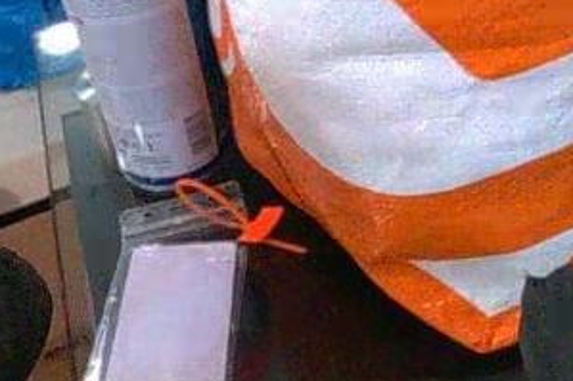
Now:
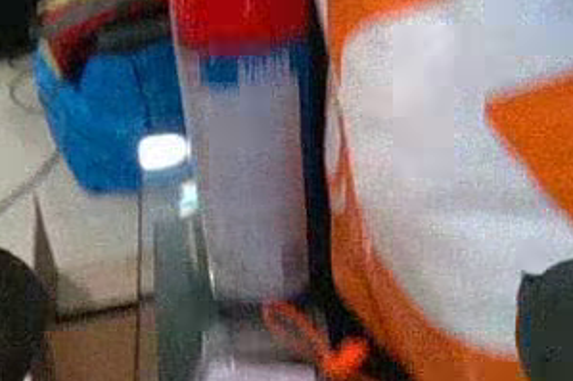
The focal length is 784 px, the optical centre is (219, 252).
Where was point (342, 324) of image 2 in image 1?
[253, 187]
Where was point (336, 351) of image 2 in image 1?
[251, 215]
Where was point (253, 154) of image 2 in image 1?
[138, 28]
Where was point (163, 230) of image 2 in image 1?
[71, 122]
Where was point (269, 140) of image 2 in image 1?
[152, 11]
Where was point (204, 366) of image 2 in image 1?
[125, 250]
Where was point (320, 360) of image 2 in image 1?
[238, 227]
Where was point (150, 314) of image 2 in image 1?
[69, 208]
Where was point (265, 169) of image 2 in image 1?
[153, 42]
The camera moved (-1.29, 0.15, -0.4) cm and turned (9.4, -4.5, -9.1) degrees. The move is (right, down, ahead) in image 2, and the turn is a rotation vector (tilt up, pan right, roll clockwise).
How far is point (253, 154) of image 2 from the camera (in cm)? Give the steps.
In image 1: (138, 28)
Lens distortion: small
Corrected for the turn = (138, 28) rotated by (-9.4, 4.5, 9.1) degrees = (226, 157)
Disparity in x = 226 − 253 = -27 px
Pixels from centre = 226 − 219 = 7 px
Depth = (focal length × move right − pixels from centre × move ahead) ÷ disparity = (784 × (-1.29) − 7 × (-0.4)) ÷ (-27) = (-1011.36 − (-2.8)) ÷ (-27) = -1008.56 ÷ (-27) = 37.4 cm
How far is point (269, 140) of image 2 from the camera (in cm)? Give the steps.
In image 1: (152, 11)
Lens distortion: small
Corrected for the turn = (152, 11) rotated by (-9.4, 4.5, 9.1) degrees = (242, 144)
Disparity in x = 242 − 269 = -27 px
Pixels from centre = 242 − 219 = 23 px
Depth = (focal length × move right − pixels from centre × move ahead) ÷ disparity = (784 × (-1.29) − 23 × (-0.4)) ÷ (-27) = (-1011.36 − (-9.2)) ÷ (-27) = -1002.16 ÷ (-27) = 37.1 cm
